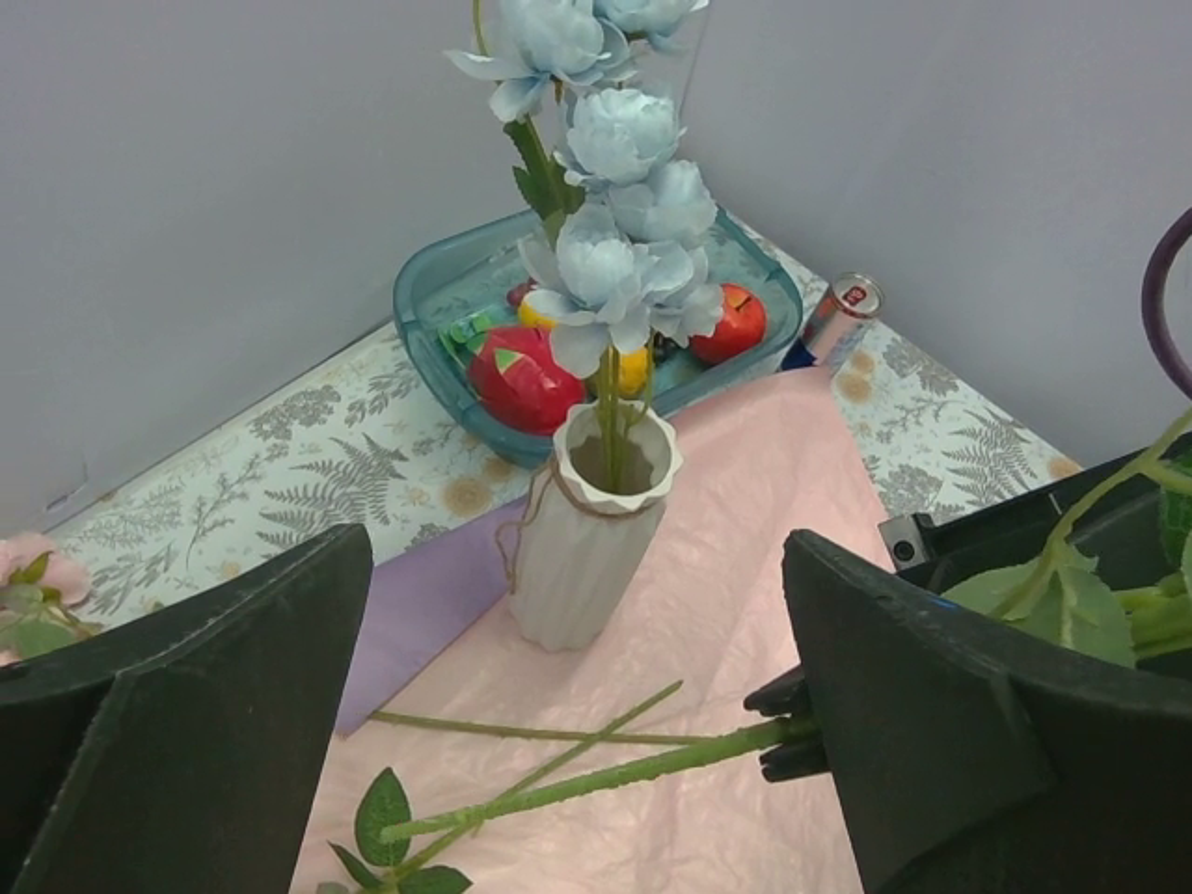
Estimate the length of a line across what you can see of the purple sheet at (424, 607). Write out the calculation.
Real size ≈ 8.3 cm
Opposite edges: (383, 563), (454, 640)
Size in pixels = √((454 - 383)² + (640 - 563)²) = 105 px
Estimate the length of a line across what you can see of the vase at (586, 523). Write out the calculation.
Real size ≈ 7.6 cm
Opposite edges: (529, 496), (645, 552)
Size in pixels = √((645 - 529)² + (552 - 496)²) = 129 px
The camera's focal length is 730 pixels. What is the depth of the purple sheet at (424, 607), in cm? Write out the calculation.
Depth = focal length · real size / size in pixels = 730 · 8.3 / 105 = 57.7 cm
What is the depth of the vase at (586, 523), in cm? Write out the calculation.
Depth = focal length · real size / size in pixels = 730 · 7.6 / 129 = 43.0 cm
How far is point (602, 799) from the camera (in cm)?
52.2
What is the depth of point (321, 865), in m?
0.47
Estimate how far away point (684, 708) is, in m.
0.56
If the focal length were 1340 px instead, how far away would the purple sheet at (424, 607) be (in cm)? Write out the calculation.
Depth = focal length · real size / size in pixels = 1340 · 8.3 / 105 = 105.9 cm
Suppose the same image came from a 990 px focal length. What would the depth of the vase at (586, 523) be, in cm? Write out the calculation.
Depth = focal length · real size / size in pixels = 990 · 7.6 / 129 = 58.3 cm
